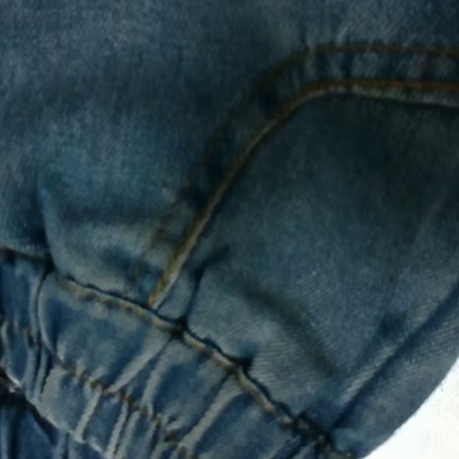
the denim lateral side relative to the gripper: left
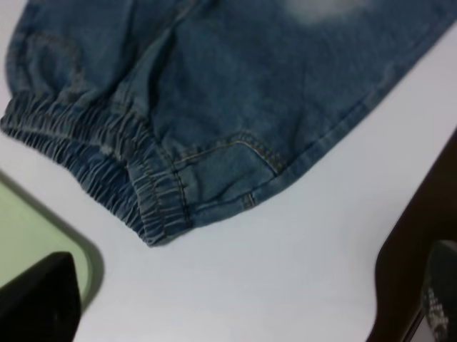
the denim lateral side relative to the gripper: left
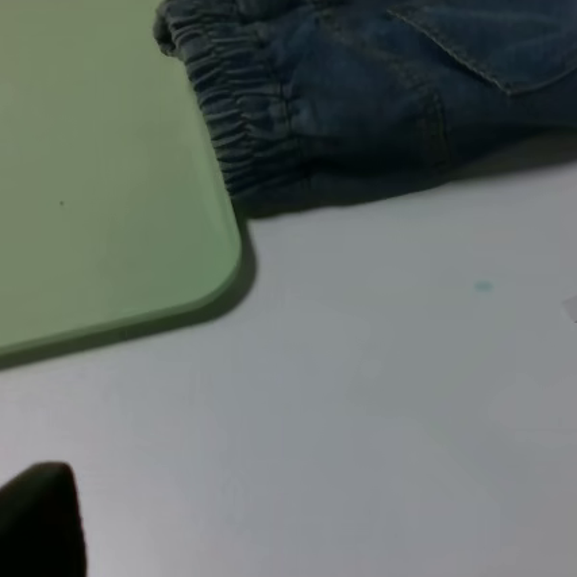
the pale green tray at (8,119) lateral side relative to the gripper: left
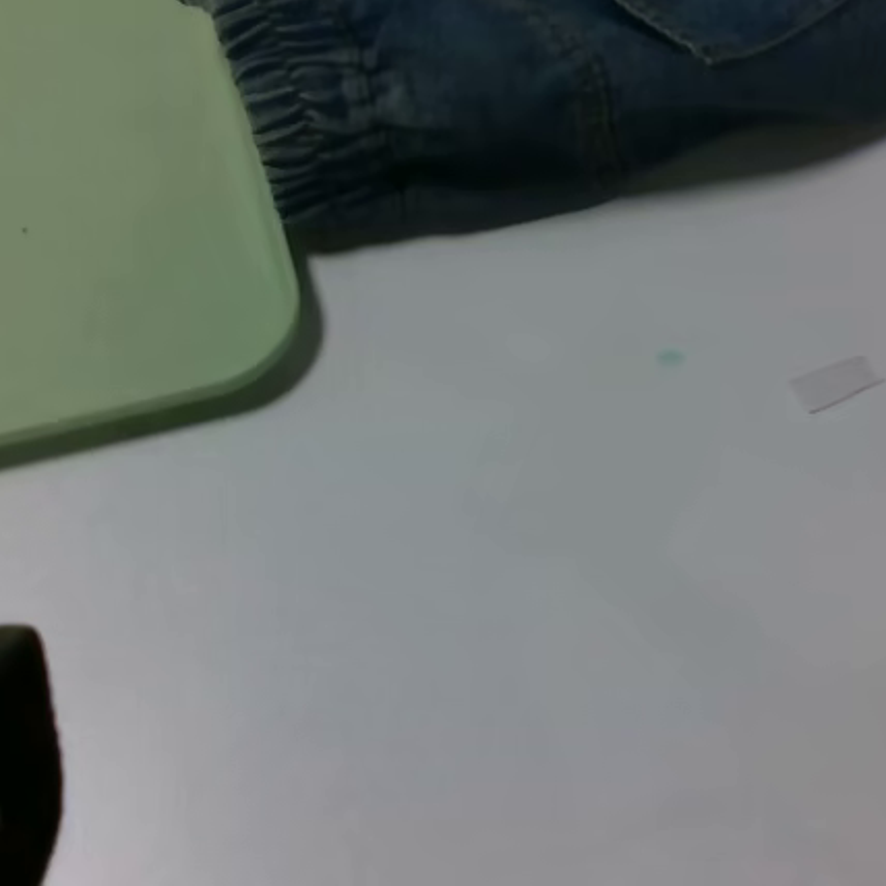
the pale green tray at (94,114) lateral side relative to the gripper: left
